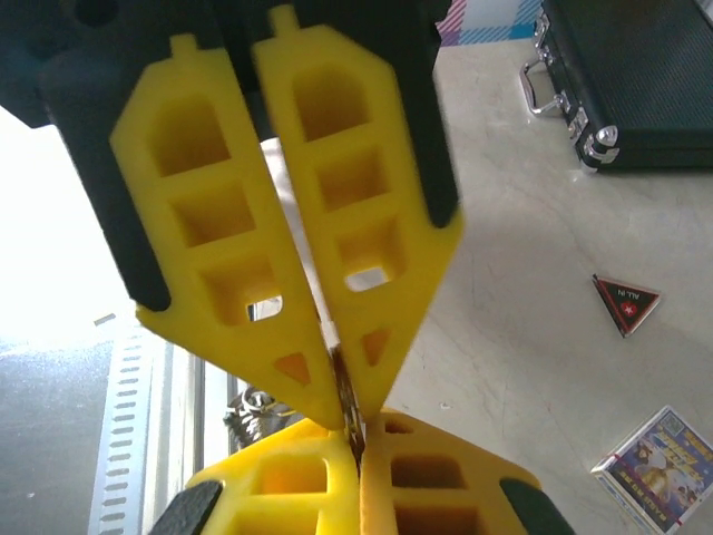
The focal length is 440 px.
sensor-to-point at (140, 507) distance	35.0 cm
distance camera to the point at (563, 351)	41.3 cm
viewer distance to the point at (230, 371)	6.8 cm
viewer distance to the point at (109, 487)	35.7 cm
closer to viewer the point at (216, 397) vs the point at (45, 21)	The point at (45, 21)
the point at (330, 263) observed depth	6.8 cm
